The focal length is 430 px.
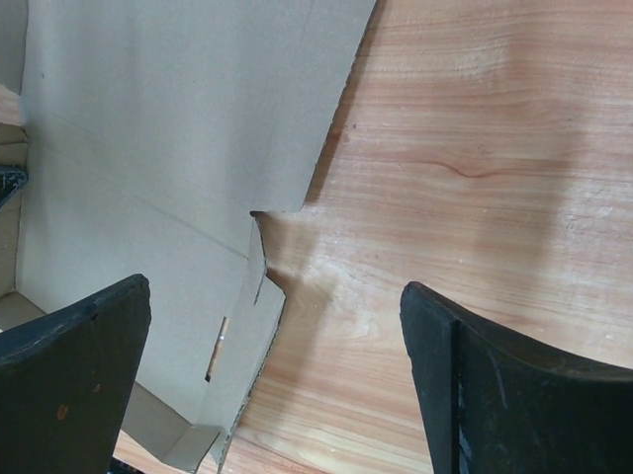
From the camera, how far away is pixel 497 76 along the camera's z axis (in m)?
0.171

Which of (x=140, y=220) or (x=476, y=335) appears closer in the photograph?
(x=476, y=335)

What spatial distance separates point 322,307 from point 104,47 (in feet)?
0.654

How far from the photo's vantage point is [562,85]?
0.536 ft

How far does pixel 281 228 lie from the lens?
225mm

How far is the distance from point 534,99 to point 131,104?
0.211 m

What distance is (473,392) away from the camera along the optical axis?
91 mm

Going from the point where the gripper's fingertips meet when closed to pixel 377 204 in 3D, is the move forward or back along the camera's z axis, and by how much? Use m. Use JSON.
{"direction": "forward", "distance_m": 0.053}

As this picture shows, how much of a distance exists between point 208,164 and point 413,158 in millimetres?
112

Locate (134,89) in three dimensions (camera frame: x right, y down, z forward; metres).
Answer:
(-0.107, -0.087, 0.242)

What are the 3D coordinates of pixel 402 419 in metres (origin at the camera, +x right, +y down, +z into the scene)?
(0.044, 0.094, 0.222)

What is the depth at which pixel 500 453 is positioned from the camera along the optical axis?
0.079 meters

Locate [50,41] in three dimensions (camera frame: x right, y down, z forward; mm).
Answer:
(-171, -125, 259)

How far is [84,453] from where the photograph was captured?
100 mm

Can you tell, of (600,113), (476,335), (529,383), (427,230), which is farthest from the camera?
(427,230)

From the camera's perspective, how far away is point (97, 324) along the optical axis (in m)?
0.106

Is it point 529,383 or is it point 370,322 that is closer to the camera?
point 529,383

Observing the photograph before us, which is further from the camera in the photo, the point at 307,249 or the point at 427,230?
the point at 307,249

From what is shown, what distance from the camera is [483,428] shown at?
8.6 cm

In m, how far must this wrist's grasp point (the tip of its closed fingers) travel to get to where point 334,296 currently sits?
0.078

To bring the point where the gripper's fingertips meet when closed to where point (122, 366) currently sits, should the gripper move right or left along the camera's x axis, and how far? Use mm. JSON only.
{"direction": "left", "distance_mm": 42}

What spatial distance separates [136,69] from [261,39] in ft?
0.275

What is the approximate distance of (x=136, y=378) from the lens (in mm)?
300

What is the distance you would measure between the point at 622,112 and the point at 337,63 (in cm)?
11.2

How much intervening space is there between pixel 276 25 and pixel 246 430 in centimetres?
23.5

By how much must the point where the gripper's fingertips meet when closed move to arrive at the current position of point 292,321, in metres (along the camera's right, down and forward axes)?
(0.001, 0.030, 0.087)

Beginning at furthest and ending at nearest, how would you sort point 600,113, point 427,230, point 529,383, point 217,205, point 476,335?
point 217,205
point 427,230
point 600,113
point 476,335
point 529,383
